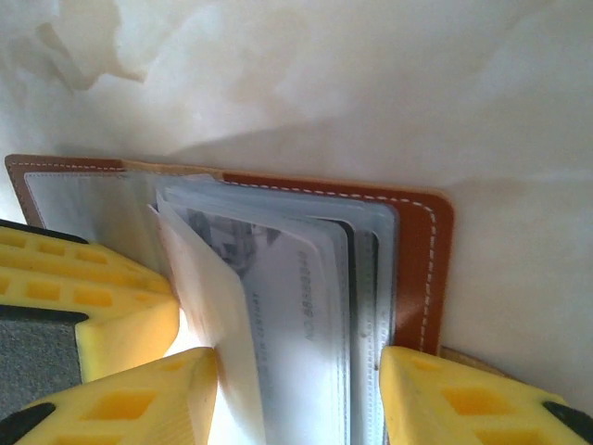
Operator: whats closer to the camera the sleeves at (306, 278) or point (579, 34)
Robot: Point (579, 34).
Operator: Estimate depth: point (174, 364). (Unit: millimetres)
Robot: About 80 millimetres.
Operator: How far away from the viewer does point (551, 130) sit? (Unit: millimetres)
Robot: About 63 millimetres.
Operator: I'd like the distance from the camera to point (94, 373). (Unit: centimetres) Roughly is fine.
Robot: About 9 centimetres.
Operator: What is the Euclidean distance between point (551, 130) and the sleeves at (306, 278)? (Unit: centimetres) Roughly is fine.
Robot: About 6 centimetres.
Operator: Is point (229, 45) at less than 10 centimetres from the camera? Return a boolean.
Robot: True
